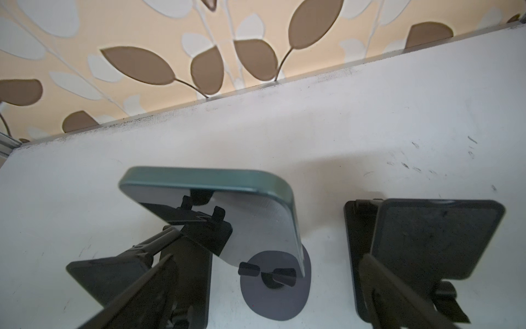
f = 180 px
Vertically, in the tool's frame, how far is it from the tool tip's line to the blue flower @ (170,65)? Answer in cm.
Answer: blue flower not found
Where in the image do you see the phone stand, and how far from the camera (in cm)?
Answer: (273,301), 20.3 cm
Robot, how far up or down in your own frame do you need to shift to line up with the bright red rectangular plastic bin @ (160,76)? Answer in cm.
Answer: not in this picture
